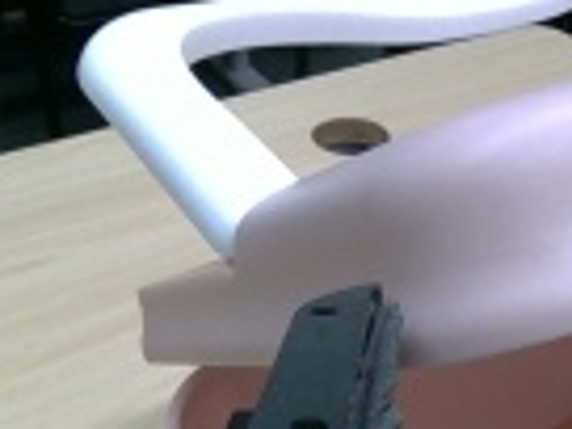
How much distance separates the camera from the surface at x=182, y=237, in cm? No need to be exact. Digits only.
50
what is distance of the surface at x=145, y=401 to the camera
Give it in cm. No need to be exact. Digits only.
40
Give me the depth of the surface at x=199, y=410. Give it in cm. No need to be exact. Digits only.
23
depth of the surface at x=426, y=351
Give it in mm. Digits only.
105
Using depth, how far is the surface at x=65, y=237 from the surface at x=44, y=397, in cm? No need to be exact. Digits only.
12
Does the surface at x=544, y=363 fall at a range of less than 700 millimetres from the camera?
yes
